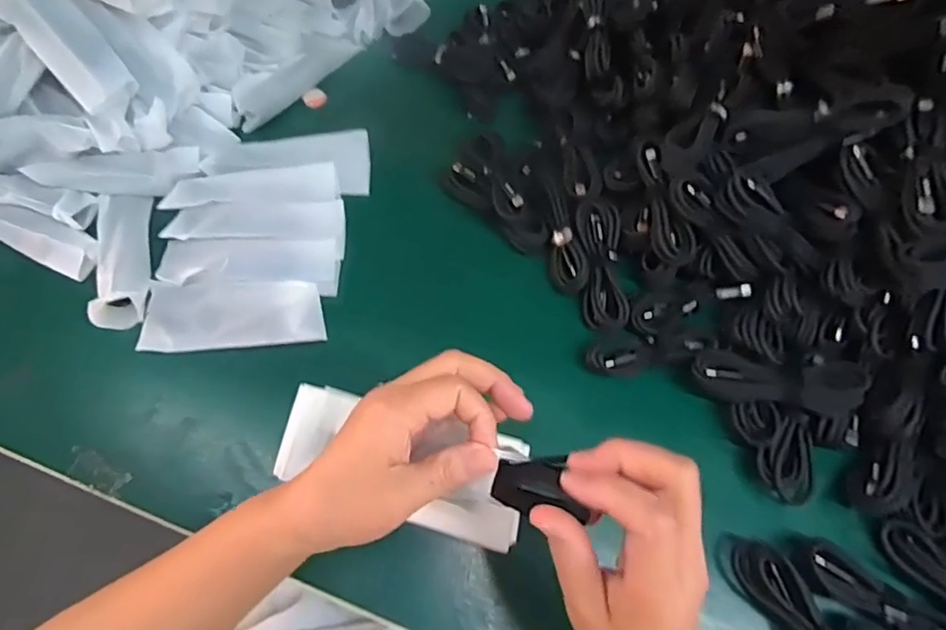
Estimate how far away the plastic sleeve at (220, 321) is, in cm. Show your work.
Opposite edges: (143, 320), (322, 313)
Physical span ≈ 15.0 cm
Apparent span = √((322 − 143)² + (320 − 313)²) = 179 px
Focal length ≈ 560 px
Depth = focal length × physical span / apparent span = 560 × 15.0 / 179 = 46.9 cm
